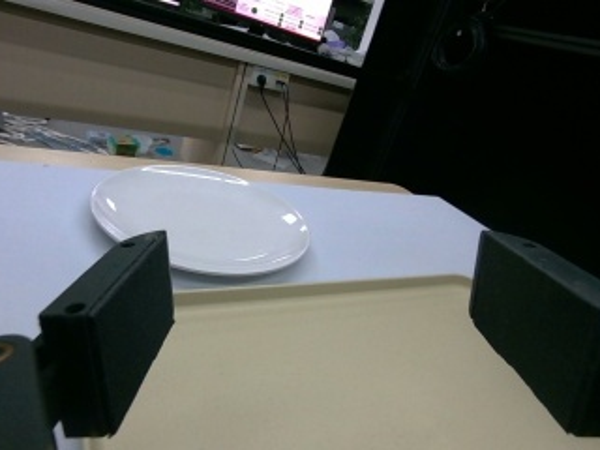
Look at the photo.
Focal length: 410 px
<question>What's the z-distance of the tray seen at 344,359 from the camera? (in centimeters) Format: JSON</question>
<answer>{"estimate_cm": 29.2}</answer>
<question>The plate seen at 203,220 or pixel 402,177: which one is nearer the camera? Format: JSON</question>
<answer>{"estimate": "plate seen at 203,220"}</answer>
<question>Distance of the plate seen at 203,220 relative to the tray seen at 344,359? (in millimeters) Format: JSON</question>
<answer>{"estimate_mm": 195}</answer>
